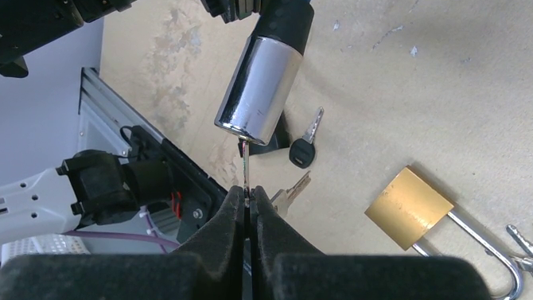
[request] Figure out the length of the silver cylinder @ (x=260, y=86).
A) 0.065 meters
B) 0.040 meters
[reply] B
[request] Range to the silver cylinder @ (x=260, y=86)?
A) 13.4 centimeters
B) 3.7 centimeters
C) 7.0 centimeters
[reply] A
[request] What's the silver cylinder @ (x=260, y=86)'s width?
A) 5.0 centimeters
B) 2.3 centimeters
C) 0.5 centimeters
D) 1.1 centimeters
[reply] B
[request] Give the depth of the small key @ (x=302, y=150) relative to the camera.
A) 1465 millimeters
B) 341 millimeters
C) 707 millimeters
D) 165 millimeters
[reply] B
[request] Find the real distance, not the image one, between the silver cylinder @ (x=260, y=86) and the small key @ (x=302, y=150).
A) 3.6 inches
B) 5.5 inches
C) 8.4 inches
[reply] C
